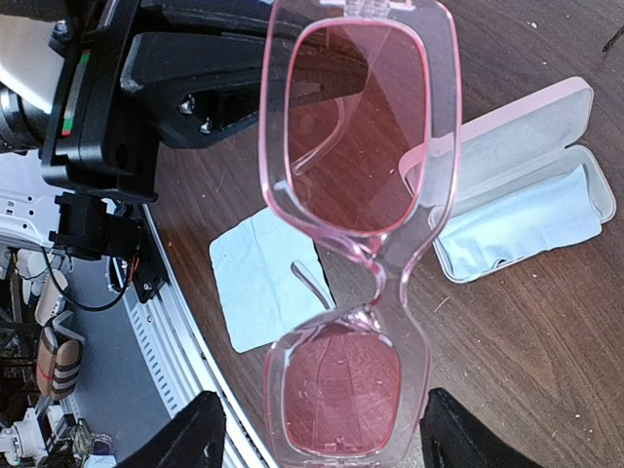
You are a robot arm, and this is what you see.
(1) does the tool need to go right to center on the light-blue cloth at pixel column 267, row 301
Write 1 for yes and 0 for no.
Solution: 0
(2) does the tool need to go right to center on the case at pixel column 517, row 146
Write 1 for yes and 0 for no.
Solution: 1
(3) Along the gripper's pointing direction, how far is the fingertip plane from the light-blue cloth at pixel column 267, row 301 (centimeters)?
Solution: That'd be 21.8 centimetres.
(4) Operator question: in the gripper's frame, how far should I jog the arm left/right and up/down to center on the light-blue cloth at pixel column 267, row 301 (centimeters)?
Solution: To line the gripper up with the light-blue cloth at pixel column 267, row 301 in its own frame, it should move 5.4 centimetres left and 11.6 centimetres down.
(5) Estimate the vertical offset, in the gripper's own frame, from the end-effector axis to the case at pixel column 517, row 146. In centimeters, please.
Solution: The case at pixel column 517, row 146 is 6.0 centimetres up.
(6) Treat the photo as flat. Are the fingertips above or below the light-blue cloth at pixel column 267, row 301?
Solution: The fingertips appear below the light-blue cloth at pixel column 267, row 301 in the photo.
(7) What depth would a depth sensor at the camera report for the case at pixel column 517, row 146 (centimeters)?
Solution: The camera is 21.6 centimetres from the case at pixel column 517, row 146.
